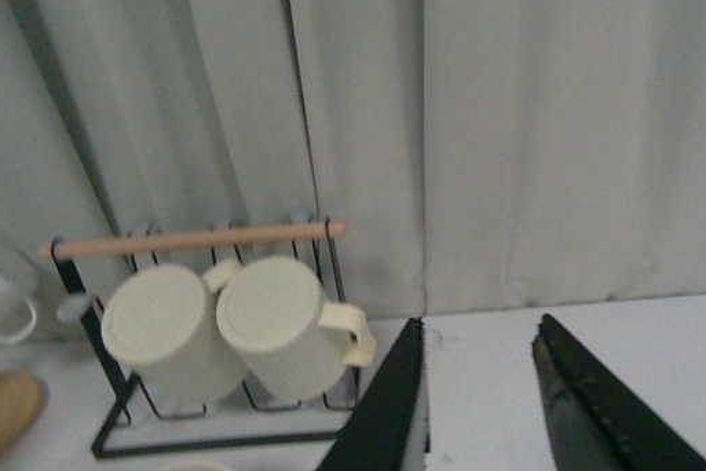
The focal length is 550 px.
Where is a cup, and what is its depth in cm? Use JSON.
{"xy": [296, 340], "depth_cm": 36.9}
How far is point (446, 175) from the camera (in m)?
0.471
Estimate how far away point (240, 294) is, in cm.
38.8
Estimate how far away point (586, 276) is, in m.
0.565
